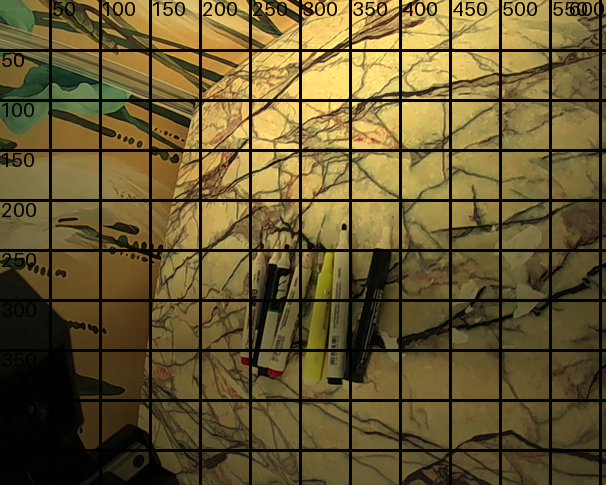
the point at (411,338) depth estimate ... 305mm
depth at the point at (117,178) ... 746mm
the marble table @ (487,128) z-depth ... 297mm
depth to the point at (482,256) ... 277mm
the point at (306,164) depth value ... 459mm
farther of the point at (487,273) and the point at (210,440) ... The point at (210,440)
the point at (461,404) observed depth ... 258mm
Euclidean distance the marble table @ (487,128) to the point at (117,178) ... 660mm
